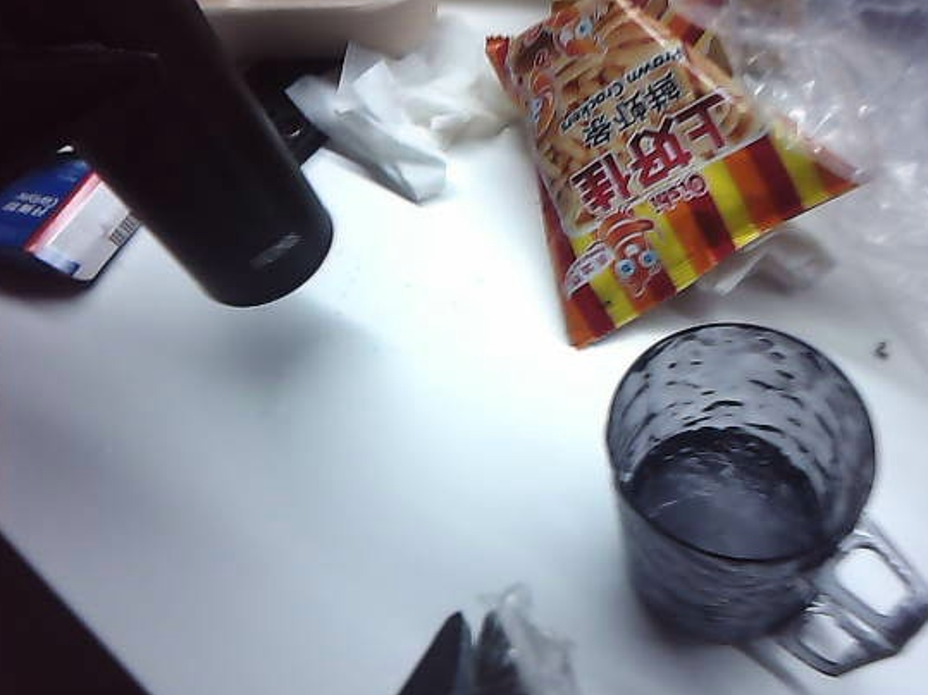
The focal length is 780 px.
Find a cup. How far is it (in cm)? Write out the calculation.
Location: (742, 442)
Endpoints: (688, 329), (809, 664)
Size in pixels = √((809 - 688)² + (664 - 329)²) = 356 px
True size ≈ 12.4 cm
Depth = focal length · true size / size in pixels = 780 · 12.4 / 356 = 27.2 cm
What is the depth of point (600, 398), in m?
0.346
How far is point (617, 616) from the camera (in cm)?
29.2
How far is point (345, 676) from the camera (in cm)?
29.0
